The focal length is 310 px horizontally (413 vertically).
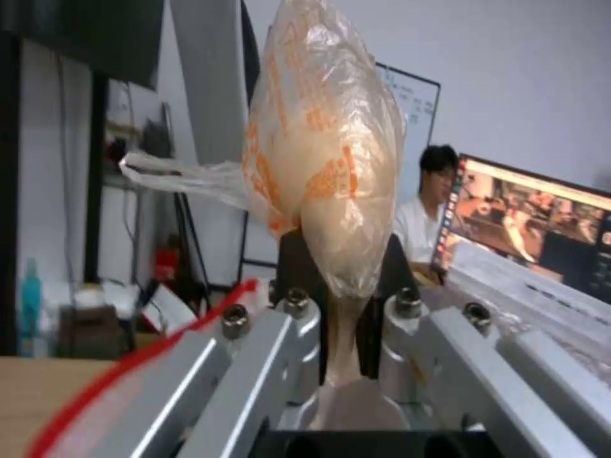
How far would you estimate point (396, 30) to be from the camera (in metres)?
2.753

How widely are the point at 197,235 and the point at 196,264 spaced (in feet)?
0.656

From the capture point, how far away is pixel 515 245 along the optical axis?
1.110 meters

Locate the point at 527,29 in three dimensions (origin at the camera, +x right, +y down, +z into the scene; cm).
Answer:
(214.2, -143.3, 300.4)

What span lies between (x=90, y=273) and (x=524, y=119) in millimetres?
3785

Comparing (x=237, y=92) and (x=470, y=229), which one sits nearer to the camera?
(x=470, y=229)

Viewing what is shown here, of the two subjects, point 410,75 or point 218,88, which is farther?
point 410,75

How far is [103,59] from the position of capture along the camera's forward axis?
75.9 centimetres

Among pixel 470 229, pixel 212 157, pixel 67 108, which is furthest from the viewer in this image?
pixel 212 157

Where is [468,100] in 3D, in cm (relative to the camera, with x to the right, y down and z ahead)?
(157.1, -91.3, 300.9)

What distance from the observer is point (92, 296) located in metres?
1.005

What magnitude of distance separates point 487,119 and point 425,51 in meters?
0.860

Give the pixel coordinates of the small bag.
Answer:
(324, 172)

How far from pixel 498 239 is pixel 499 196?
0.127 meters

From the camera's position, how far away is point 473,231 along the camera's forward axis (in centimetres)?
117.8

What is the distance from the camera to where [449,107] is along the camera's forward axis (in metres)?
2.979

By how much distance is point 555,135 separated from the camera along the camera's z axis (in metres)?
3.277

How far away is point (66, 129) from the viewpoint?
1.008 metres
